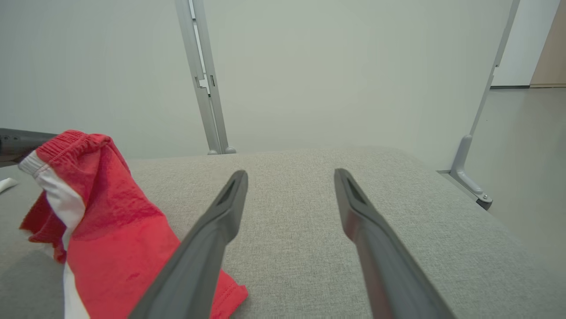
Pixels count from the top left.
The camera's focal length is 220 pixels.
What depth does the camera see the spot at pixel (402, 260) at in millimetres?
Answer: 63 millimeters.
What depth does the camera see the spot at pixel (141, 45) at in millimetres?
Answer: 658 millimeters.
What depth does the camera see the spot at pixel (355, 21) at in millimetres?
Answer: 660 millimeters.
